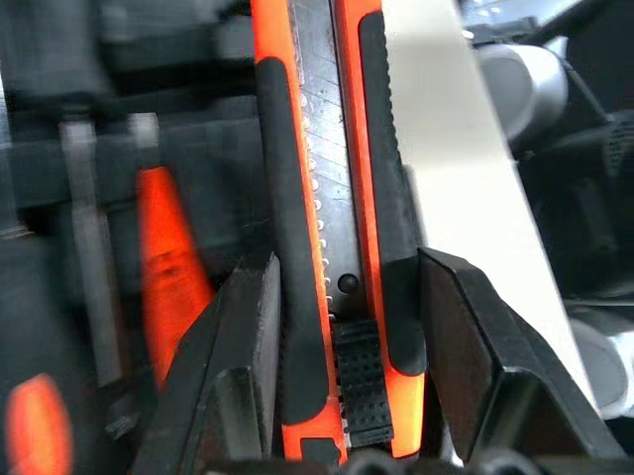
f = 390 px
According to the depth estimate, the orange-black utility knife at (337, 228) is 10cm from the camera.
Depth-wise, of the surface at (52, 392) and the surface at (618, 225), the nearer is the surface at (52, 392).
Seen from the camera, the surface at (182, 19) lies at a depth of 13cm.
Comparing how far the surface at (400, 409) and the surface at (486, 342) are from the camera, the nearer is the surface at (486, 342).
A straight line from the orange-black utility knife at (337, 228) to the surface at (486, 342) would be 5cm long.
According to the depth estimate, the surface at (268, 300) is 8cm from the camera.
